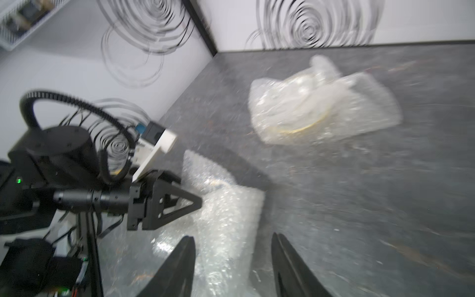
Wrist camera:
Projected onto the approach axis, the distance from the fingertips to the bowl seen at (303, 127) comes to 180 mm.
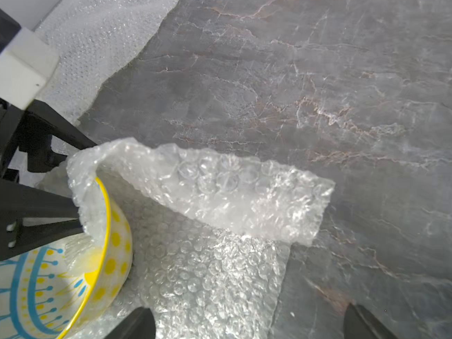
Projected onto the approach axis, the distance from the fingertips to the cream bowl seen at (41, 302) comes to 60 mm.
